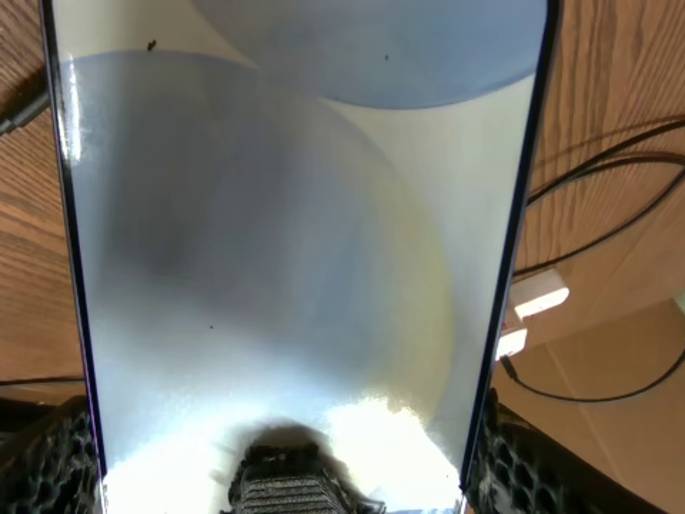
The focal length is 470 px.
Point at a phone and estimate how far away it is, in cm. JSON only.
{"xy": [297, 134], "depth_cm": 7.1}
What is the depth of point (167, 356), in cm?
8.4
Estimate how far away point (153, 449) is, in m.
0.090
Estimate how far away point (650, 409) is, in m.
0.723
